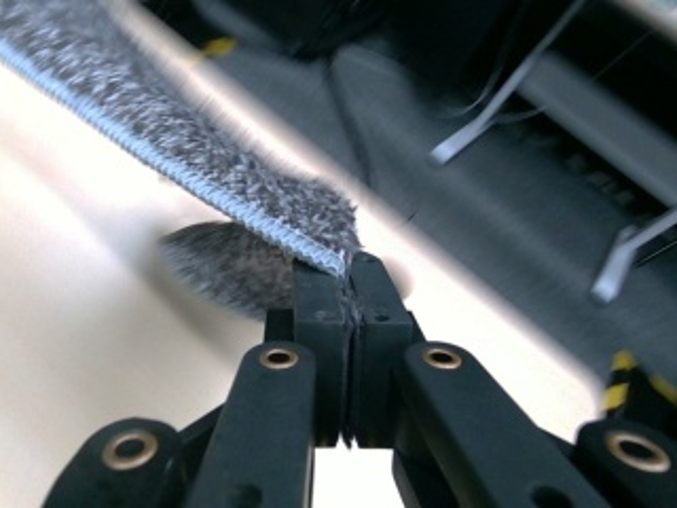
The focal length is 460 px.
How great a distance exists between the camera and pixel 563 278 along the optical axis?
1.64 meters

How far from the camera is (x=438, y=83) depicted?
1.89 meters

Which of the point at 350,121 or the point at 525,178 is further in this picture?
the point at 525,178

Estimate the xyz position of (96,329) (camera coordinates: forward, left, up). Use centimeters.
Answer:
(32.5, 18.1, -5.6)

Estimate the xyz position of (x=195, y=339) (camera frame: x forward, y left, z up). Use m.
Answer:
(0.351, 0.112, -0.067)

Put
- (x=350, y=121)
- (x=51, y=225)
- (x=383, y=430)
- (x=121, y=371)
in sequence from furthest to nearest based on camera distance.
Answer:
(x=350, y=121) → (x=51, y=225) → (x=121, y=371) → (x=383, y=430)

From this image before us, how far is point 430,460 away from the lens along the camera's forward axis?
2.65 inches

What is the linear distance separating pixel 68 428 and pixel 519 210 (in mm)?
1722

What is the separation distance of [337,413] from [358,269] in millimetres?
31

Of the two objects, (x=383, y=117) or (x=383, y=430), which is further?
(x=383, y=117)

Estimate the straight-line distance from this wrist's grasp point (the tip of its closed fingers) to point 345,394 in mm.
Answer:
33

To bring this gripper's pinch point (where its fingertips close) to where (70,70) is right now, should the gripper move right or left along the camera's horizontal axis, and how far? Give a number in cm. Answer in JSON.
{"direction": "left", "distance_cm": 6.4}

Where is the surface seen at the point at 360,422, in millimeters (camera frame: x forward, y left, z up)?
(82, -4, -30)

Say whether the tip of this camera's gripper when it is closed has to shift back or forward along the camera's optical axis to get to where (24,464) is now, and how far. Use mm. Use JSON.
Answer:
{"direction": "forward", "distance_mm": 151}

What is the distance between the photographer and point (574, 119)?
5.512ft

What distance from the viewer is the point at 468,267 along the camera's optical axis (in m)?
1.49

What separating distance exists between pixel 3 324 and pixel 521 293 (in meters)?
1.46

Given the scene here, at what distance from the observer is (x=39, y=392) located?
0.29 m

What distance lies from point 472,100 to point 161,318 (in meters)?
2.03

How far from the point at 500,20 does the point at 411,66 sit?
1.196 ft

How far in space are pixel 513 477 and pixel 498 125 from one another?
2.19m

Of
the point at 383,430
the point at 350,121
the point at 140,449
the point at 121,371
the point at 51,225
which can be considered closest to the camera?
the point at 140,449

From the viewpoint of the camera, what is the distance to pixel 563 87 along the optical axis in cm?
167.2

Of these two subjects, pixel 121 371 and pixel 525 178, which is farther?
pixel 525 178

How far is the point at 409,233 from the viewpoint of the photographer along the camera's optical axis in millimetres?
512

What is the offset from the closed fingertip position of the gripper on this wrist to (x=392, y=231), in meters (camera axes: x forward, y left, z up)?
(0.391, -0.059, 0.032)

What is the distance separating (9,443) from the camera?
0.27 meters
